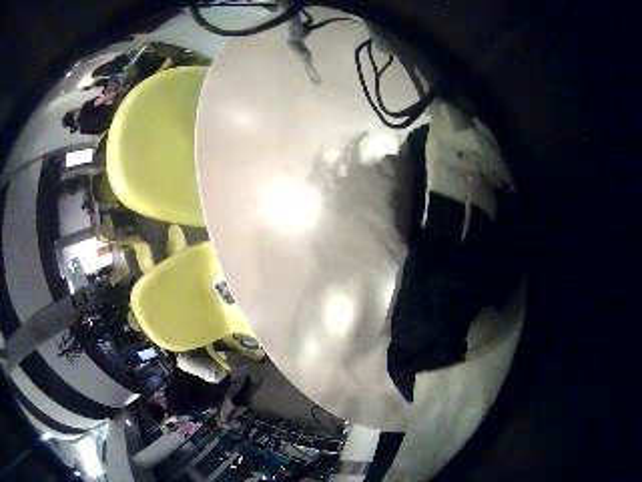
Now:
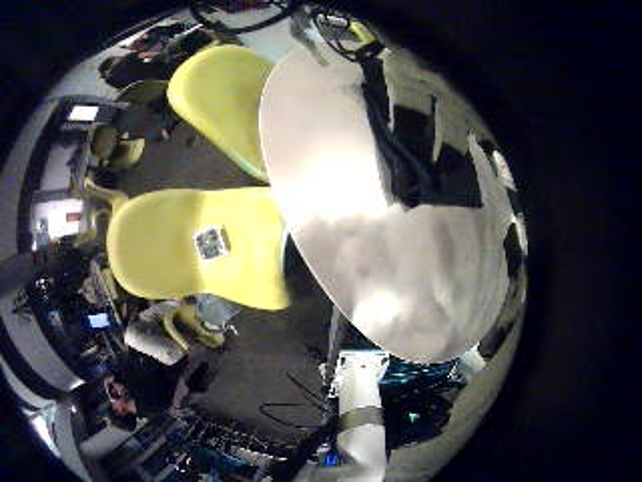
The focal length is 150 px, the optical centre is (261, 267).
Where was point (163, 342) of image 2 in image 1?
[207, 363]
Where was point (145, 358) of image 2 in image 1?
[191, 378]
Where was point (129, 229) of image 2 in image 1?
[150, 302]
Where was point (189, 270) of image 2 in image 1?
[213, 314]
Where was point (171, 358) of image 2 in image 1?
[216, 376]
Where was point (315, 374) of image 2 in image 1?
hidden
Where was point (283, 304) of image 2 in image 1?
hidden
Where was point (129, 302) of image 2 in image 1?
hidden
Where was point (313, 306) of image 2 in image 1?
hidden
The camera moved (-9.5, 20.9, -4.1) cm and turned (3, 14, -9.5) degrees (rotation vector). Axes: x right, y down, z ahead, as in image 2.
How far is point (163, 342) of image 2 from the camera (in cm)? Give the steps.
Same point in image 1: (207, 363)
Lens distortion: too large to triangulate
Depth by eye ≈ 85.1 cm
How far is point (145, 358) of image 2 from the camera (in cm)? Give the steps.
Same point in image 1: (191, 378)
Lens distortion: too large to triangulate
Depth by eye ≈ 79.5 cm
